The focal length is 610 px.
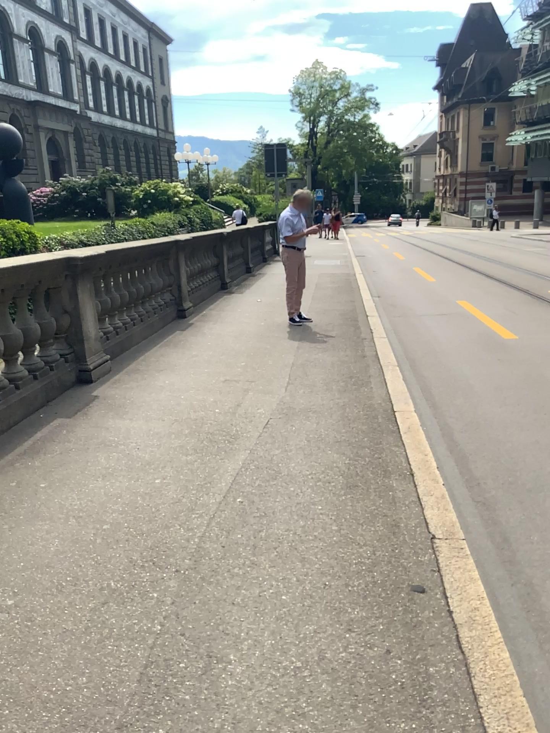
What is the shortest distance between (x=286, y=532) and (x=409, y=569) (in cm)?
57

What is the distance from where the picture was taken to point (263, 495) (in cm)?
310

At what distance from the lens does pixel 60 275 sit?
4.84 metres

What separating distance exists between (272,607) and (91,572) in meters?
0.75

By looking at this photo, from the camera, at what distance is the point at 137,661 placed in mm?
1947

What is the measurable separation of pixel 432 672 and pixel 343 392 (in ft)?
10.0

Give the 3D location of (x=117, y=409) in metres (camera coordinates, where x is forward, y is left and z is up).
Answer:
(4.32, 1.11, -0.36)

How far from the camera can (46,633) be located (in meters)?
2.08

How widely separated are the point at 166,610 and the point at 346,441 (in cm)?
188

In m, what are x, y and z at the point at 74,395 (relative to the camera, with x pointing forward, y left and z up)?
(4.62, 1.51, -0.28)

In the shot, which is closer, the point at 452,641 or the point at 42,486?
the point at 452,641

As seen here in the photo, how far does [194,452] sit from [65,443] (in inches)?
31.6

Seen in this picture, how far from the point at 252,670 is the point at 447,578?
35.5 inches

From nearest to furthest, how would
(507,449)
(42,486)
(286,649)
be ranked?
1. (286,649)
2. (42,486)
3. (507,449)

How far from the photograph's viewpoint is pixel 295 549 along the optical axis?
260 centimetres

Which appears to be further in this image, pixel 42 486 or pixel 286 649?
pixel 42 486

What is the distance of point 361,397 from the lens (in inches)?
187

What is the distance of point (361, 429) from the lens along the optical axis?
13.3 ft

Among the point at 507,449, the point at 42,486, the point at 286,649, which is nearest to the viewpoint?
the point at 286,649

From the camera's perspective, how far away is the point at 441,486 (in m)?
3.31

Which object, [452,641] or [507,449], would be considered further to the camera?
[507,449]

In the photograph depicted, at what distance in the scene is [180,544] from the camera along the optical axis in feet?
8.68

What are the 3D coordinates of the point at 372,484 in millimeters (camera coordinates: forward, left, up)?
(3221, -522, -665)
